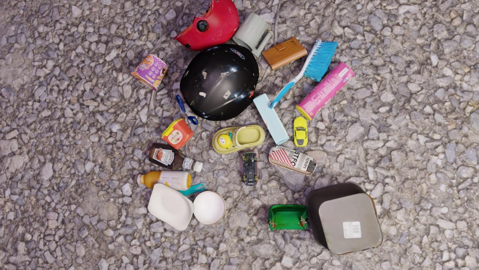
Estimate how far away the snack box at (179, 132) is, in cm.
122.0
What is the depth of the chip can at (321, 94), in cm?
115.5
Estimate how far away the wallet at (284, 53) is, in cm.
119.1
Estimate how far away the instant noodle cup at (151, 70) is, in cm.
124.6
